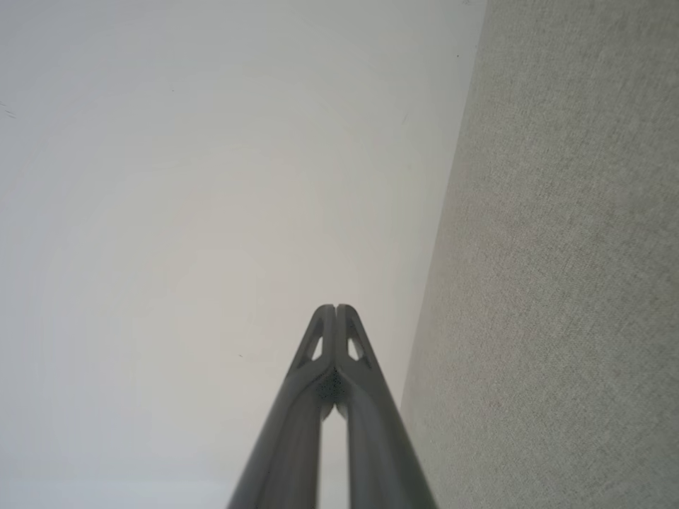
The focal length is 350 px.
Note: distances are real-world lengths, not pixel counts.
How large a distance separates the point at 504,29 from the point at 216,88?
0.365 meters

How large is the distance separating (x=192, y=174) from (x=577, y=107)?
480mm

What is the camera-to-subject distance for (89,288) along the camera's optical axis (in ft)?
1.864

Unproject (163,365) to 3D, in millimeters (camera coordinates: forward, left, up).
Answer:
(651, 333, -210)

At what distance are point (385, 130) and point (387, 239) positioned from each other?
17.5 centimetres

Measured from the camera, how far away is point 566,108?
18.2 cm

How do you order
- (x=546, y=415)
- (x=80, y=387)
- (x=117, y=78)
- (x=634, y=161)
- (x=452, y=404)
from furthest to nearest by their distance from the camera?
1. (x=80, y=387)
2. (x=117, y=78)
3. (x=452, y=404)
4. (x=546, y=415)
5. (x=634, y=161)

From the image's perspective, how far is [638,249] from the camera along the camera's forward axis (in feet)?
0.463

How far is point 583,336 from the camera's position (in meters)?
0.170

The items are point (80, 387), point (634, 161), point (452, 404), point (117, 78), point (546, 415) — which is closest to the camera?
point (634, 161)

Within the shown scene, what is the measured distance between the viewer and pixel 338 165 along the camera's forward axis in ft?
1.749

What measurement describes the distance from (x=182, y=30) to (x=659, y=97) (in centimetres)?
50.1

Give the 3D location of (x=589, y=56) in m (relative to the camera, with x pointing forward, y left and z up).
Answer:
(0.166, -0.120, 0.095)

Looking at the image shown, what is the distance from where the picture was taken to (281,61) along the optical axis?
467 millimetres

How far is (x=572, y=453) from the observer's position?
17.6 cm

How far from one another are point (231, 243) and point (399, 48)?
1.251 ft

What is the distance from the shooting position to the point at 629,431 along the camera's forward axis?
0.474 feet

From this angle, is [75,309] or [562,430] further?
[75,309]

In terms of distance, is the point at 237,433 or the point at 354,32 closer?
the point at 354,32

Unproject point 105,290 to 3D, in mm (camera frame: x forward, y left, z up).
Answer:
(574, 391, -61)

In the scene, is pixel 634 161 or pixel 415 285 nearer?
pixel 634 161

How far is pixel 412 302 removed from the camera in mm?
670

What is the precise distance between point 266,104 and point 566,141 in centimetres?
40.4
